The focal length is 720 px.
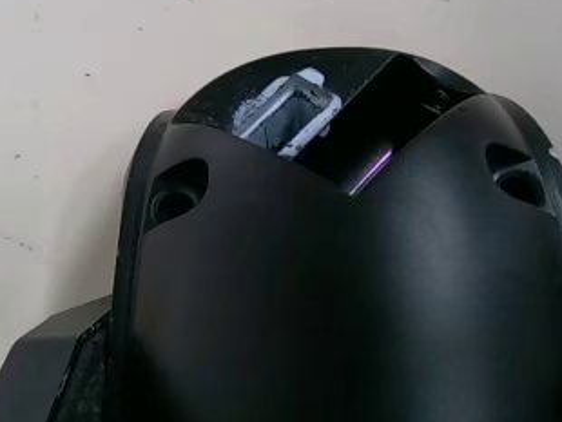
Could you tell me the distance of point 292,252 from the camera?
8.1cm

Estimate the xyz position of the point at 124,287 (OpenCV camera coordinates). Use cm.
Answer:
(-1.9, 0.9, 8.6)

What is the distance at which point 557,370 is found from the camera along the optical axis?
2.97 inches

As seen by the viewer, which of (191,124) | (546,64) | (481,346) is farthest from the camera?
(546,64)

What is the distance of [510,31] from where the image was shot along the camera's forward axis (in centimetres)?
13.0

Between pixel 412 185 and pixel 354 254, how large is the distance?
0.01 m

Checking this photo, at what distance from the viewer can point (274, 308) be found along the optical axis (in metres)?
0.08

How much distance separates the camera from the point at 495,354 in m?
0.07

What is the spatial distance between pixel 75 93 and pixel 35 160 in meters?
0.01

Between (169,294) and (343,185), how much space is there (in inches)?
1.04

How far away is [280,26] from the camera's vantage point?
0.440 ft

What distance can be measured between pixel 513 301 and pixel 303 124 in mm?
38

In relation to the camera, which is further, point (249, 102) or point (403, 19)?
point (403, 19)

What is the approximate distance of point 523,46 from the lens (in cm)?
12.8

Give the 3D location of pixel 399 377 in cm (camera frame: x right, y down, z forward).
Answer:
(1.3, 1.8, 7.4)

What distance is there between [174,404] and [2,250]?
51mm

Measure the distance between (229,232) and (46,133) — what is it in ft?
0.18

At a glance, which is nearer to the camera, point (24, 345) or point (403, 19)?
point (24, 345)

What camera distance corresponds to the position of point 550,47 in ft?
0.42

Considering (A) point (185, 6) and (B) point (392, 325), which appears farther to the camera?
(A) point (185, 6)

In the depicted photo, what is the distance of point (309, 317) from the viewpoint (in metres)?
0.08

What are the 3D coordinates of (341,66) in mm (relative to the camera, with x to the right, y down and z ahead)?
(9, -21, 105)

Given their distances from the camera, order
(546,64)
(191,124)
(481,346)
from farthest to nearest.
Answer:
(546,64), (191,124), (481,346)
